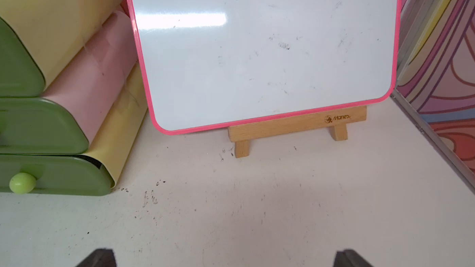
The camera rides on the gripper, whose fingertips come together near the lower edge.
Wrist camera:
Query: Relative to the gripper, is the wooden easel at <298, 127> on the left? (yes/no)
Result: No.
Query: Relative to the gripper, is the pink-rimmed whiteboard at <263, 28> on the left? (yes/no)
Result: No.
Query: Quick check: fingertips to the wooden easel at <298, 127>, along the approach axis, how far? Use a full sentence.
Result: The remaining forward travel before the fingers are even with the wooden easel at <298, 127> is 21.9 cm.
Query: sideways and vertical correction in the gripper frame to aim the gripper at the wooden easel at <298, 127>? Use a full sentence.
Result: To line the gripper up with the wooden easel at <298, 127> in its own frame, it should move 9.3 cm right and 4.5 cm down.
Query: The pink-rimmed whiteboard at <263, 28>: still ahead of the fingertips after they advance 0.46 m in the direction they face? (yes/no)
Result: No.
